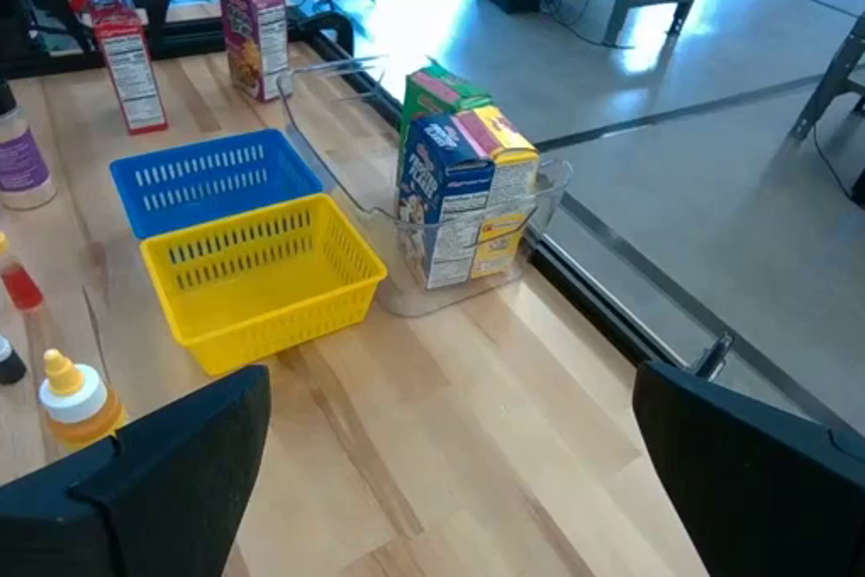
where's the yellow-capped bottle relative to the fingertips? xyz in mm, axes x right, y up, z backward (-173, -34, -162)
